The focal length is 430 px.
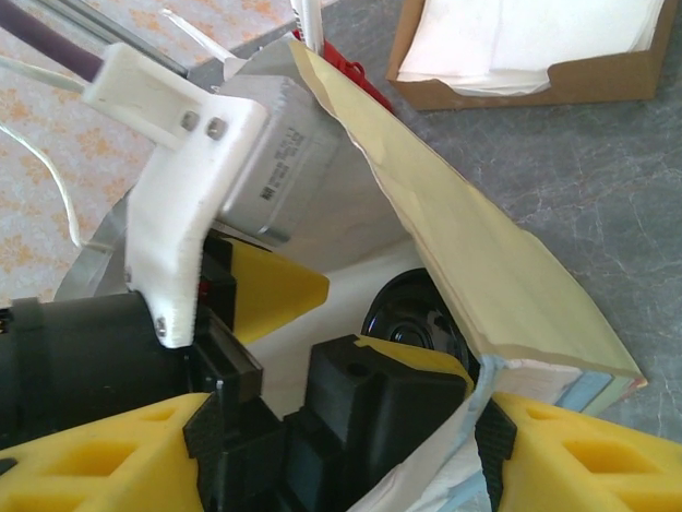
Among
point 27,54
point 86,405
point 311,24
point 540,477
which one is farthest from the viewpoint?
point 27,54

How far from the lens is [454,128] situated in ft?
1.312

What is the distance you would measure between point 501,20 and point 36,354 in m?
0.371

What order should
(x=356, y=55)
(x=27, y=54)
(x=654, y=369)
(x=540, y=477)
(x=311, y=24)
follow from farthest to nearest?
(x=27, y=54)
(x=356, y=55)
(x=311, y=24)
(x=654, y=369)
(x=540, y=477)

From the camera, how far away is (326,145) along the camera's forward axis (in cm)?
12.5

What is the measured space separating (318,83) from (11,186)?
0.729 m

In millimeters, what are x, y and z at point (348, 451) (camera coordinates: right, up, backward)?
(2, -52, -113)

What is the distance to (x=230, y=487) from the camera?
109 mm

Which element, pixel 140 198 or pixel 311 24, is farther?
pixel 311 24

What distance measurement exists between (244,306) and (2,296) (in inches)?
25.02

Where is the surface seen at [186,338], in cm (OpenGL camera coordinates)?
(-4.4, -2.3, -12.1)

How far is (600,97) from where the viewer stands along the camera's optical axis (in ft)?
1.032

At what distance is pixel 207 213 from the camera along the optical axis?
0.113 metres

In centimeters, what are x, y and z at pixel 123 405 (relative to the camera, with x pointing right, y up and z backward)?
(-5.7, -3.9, -11.2)

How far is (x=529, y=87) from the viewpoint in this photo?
323 mm

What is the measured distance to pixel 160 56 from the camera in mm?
787

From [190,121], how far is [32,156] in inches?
27.68

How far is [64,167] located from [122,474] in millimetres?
790

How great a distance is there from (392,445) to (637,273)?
0.254 m

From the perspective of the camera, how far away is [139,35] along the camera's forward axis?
2.465 feet

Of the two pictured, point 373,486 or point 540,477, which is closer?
point 540,477

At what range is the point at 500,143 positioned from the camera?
1.205ft

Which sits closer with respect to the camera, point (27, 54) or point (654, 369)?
point (654, 369)
